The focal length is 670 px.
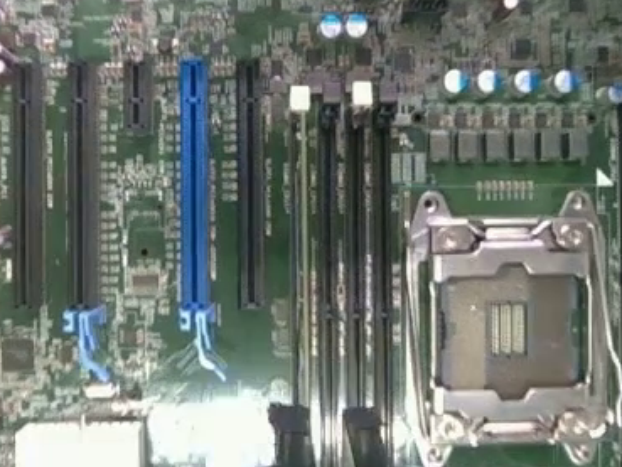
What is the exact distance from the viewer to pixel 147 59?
241 mm

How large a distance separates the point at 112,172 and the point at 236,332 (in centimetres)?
7.5

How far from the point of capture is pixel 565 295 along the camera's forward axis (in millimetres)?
252

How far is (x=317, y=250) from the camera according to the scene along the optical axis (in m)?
0.25

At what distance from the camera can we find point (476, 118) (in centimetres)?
24.9

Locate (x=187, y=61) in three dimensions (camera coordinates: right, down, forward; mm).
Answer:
(-44, -62, 233)

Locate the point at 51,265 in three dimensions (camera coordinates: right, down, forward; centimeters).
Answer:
(-9.6, 1.2, 24.4)

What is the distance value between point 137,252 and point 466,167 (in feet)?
0.41

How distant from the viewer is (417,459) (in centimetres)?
25.4

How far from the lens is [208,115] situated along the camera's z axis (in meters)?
0.24

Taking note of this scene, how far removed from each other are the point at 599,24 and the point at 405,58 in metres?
0.08

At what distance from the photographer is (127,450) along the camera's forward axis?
0.801 feet

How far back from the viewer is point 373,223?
0.812ft

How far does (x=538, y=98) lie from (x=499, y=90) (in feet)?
0.05

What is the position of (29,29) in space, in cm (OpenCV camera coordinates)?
(-10.5, -7.6, 23.9)

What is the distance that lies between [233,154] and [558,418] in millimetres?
156

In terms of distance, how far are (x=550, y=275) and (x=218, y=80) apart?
14.3 cm

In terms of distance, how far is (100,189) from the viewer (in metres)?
0.24
